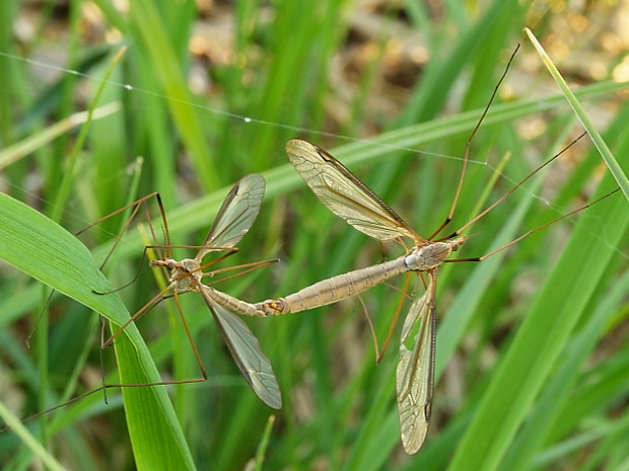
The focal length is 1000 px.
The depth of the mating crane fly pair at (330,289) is 12.0 centimeters.
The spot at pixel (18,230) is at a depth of 9.1 centimeters.
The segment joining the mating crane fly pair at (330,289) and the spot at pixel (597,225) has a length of 3.2 centimeters.
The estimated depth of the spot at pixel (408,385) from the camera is 11.2 centimeters.
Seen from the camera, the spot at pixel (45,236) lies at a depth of 9.2 centimeters.
